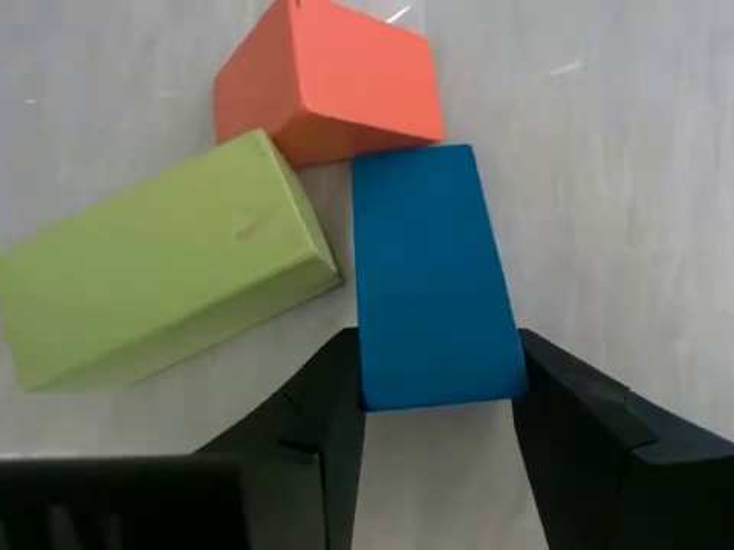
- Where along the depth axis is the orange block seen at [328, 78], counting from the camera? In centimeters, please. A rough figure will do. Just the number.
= 11
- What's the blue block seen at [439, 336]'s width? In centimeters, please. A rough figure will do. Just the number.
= 3
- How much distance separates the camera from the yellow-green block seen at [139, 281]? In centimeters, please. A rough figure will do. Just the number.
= 10
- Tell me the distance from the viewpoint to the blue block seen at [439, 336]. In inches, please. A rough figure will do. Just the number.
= 4
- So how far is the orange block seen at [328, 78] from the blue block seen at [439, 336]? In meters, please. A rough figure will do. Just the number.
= 0.06
